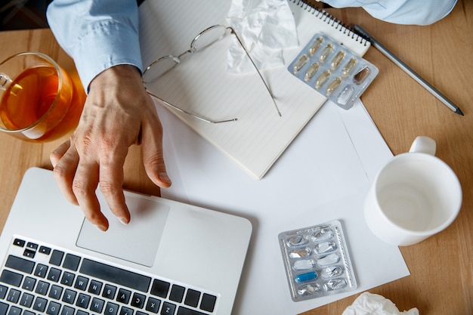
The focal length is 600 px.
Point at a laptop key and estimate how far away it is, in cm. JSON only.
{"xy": [20, 264], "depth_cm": 69.5}
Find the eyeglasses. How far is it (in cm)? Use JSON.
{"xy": [195, 46], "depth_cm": 76.5}
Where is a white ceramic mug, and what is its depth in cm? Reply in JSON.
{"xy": [412, 196], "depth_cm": 66.2}
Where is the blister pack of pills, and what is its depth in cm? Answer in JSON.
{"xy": [333, 70], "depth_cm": 73.2}
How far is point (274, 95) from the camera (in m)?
0.73
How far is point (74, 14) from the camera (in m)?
0.76
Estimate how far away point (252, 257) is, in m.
0.69
